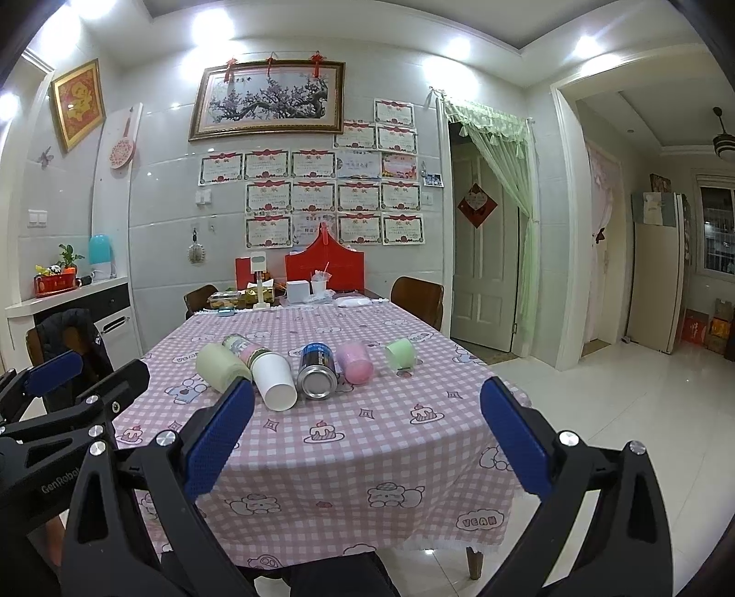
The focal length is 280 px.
What's the depth to the surface at (456, 176)? Tell me briefly.
=> It's 2.51 metres away.
Find the depth of the surface at (410, 514). Tell me briefly.
=> 0.34 metres, roughly.
The surface at (314, 398) to the surface at (410, 514), how far? Tell me briefly.
=> My estimate is 0.25 metres.
Range to the surface at (159, 179)? Tell me briefly.
=> Depth: 1.29 metres.
Answer this for the image: the surface at (363, 293) closer to the camera than the surface at (608, 260)?
=> Yes.
